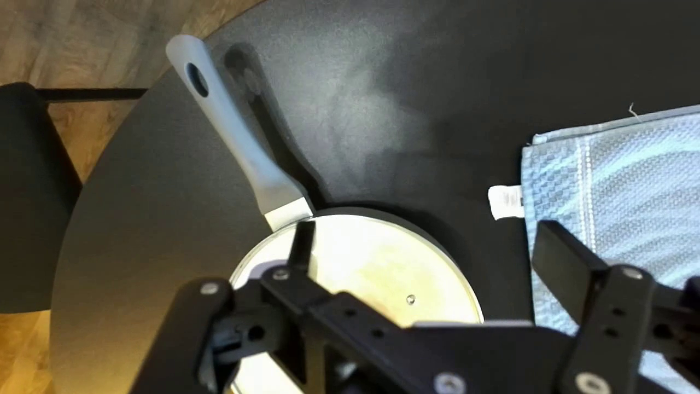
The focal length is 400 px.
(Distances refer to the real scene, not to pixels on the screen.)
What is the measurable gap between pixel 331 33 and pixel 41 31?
128.4cm

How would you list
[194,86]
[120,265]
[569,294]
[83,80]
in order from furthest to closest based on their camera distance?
[83,80] > [120,265] > [194,86] > [569,294]

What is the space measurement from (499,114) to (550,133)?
0.178ft

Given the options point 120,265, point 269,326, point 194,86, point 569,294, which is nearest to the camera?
point 269,326

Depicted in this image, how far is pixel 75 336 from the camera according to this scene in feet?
1.740

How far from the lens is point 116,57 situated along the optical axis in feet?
4.017

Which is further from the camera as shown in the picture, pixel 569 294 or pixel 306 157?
pixel 306 157

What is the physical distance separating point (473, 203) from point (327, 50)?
22.3cm

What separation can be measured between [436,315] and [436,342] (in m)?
0.308

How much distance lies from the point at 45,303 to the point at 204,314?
1030 mm

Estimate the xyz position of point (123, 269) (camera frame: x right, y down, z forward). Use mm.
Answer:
(-283, 88, 499)

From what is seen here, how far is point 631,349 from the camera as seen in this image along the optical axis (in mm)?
80

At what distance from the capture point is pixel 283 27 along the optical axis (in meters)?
0.414

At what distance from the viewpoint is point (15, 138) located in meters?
0.771

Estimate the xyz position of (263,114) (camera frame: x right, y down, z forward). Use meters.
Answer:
(-0.097, -0.091, 0.437)

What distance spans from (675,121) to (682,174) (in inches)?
2.27

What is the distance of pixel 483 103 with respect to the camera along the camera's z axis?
0.410m

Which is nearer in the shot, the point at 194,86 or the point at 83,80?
the point at 194,86

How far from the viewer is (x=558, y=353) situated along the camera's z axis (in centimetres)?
8.7

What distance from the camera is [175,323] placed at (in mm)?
94

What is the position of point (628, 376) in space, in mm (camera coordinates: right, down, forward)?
(49, 31, 71)

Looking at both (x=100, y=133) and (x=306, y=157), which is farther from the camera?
(x=100, y=133)

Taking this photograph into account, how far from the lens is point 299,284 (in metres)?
0.111
